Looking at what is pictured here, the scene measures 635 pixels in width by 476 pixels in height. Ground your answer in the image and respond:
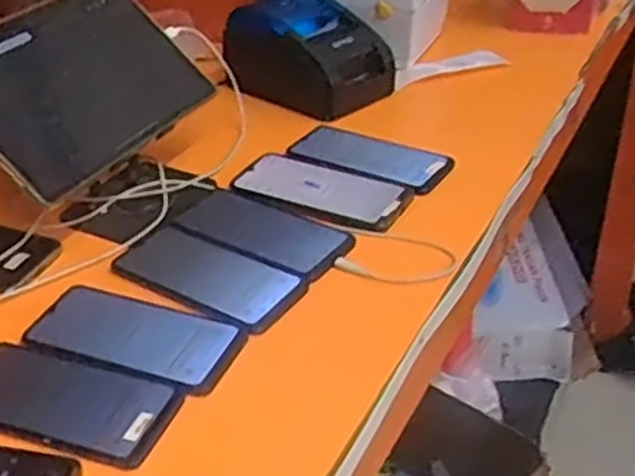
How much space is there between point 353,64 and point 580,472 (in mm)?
1052

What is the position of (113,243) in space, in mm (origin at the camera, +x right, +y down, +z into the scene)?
(-186, 5, 754)

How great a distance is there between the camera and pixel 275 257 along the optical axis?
71.3 centimetres

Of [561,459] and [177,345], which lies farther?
[561,459]

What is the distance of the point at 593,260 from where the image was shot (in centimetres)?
178.2

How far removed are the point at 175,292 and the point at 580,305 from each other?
4.007ft

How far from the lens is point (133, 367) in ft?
1.995

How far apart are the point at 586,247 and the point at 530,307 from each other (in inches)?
10.14

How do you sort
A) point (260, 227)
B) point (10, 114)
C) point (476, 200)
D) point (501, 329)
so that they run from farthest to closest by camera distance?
point (501, 329)
point (476, 200)
point (10, 114)
point (260, 227)

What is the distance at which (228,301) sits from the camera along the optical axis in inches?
26.22

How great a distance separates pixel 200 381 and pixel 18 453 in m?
0.129

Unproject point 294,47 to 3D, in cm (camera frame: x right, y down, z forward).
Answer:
(-2.7, -22.1, 96.2)

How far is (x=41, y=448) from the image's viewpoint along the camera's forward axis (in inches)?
21.41

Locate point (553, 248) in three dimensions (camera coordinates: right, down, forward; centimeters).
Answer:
(49.2, 2.3, 173.3)

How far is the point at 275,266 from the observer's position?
705 millimetres

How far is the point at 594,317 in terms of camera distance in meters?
1.780

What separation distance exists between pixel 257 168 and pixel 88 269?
215 millimetres

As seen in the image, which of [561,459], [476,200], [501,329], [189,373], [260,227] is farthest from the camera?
[561,459]

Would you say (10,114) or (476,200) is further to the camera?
(476,200)

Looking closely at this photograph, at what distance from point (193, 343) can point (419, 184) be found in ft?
1.108

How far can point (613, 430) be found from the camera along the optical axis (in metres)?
1.721

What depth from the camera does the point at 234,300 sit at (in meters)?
0.666
